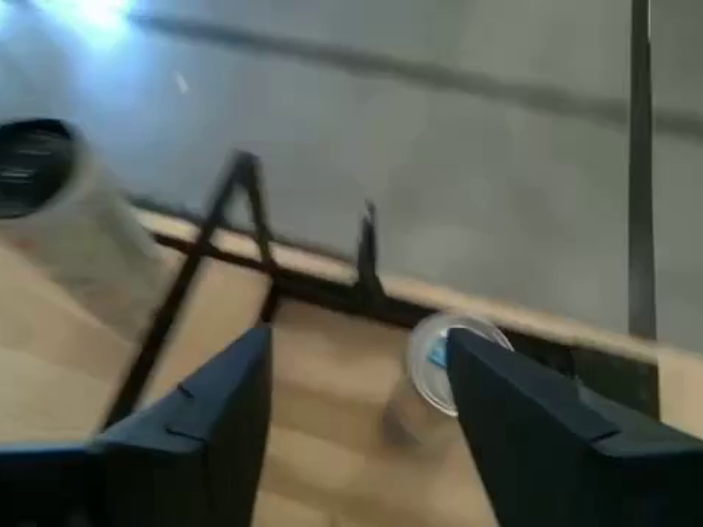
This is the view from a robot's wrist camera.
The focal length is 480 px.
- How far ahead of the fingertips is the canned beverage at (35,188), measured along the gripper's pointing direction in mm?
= 104
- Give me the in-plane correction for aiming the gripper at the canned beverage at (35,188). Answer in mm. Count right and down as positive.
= -135, -16
